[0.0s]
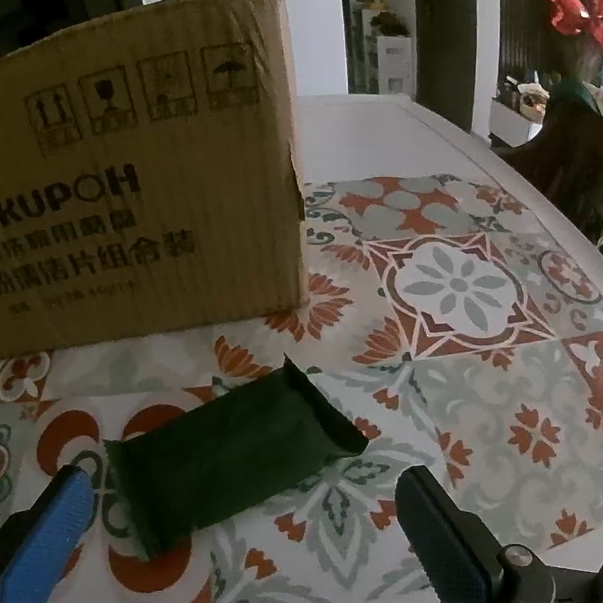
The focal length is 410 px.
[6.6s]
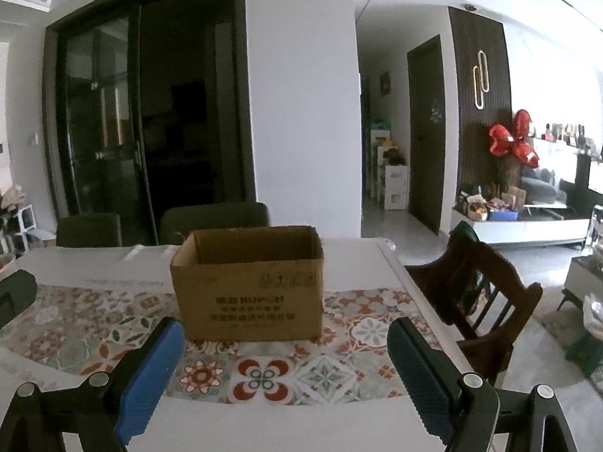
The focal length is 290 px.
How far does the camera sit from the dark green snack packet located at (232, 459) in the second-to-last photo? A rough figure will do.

14 centimetres

